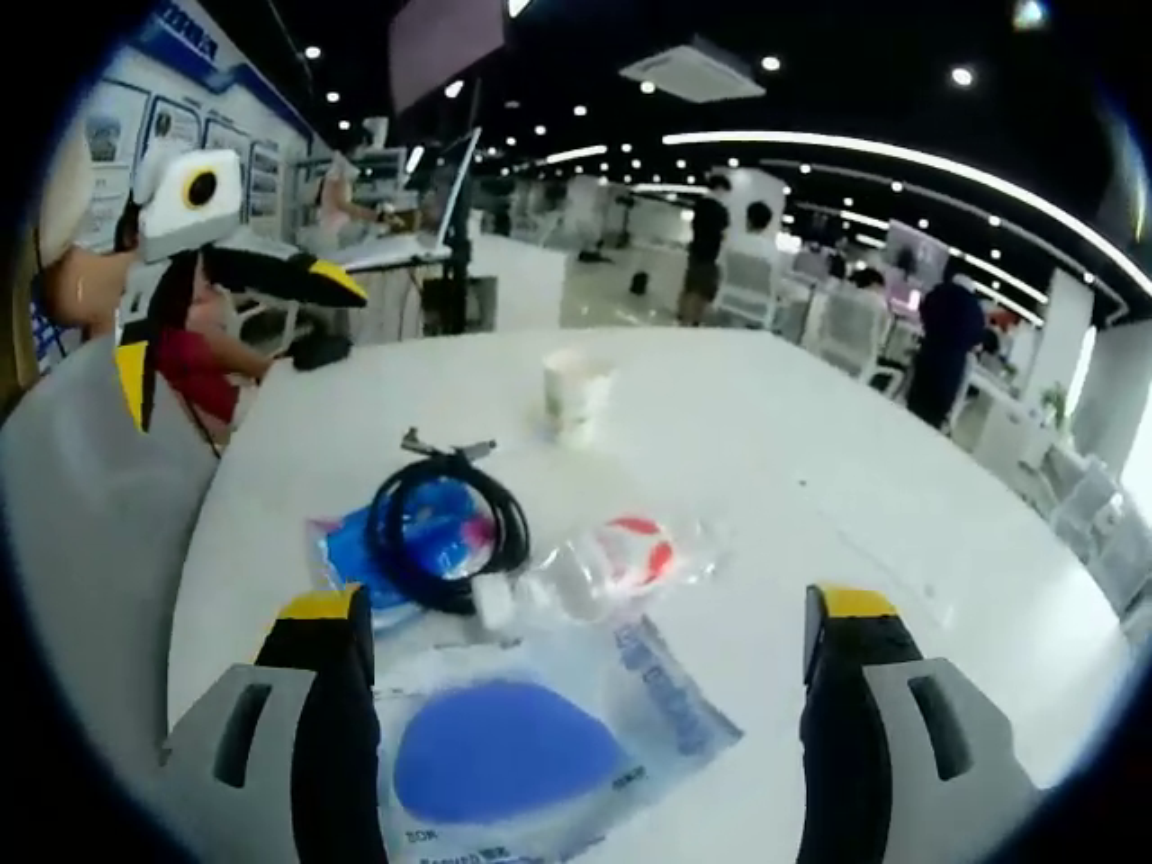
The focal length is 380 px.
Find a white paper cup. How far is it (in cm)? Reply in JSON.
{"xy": [569, 382], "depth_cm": 33.6}
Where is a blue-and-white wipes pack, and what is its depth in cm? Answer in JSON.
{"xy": [522, 747], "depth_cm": 13.1}
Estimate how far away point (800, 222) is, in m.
2.613
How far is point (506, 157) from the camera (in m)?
4.163
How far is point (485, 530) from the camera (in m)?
0.265
